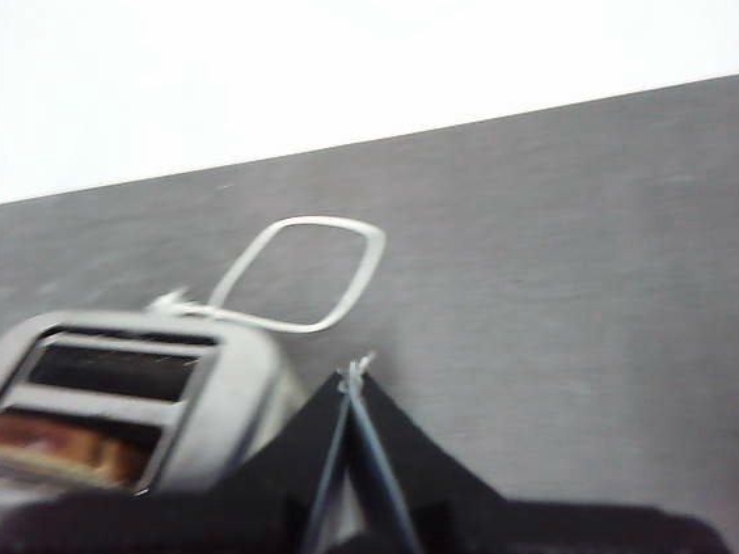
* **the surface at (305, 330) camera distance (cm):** 62.5
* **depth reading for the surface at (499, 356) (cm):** 55.8
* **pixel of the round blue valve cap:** not in frame
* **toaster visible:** true
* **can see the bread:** true
